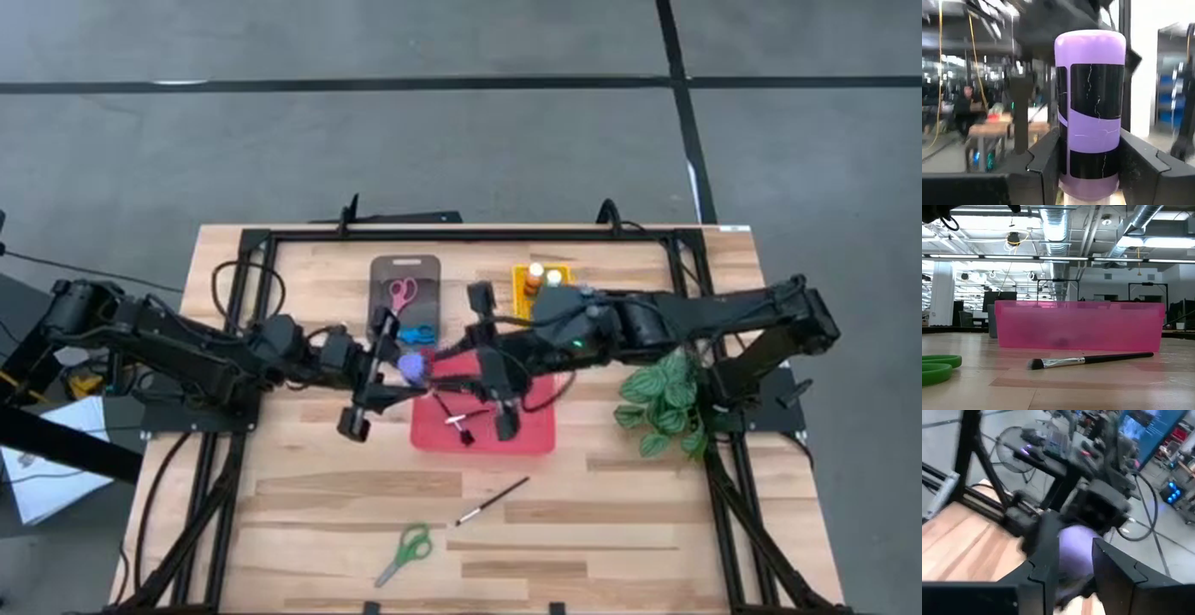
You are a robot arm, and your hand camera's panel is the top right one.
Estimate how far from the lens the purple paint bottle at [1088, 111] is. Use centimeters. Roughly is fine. 8 cm
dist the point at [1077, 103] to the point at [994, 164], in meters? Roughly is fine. 2.69 m
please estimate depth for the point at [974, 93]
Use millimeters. 4640 mm
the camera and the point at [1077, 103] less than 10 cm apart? Yes
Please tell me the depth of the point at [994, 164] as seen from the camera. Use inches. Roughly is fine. 98 in
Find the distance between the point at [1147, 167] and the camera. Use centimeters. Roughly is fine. 6 cm
